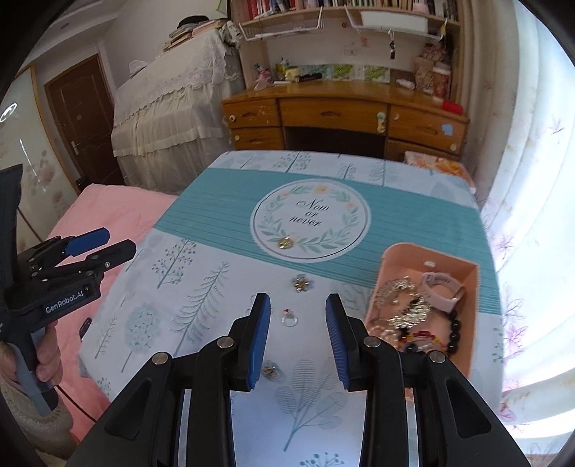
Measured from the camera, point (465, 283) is 23 cm away.
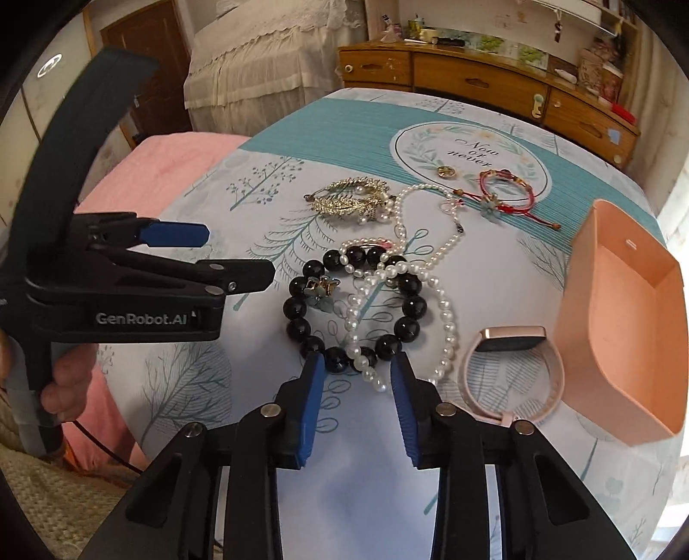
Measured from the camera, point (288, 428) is 7 cm away.
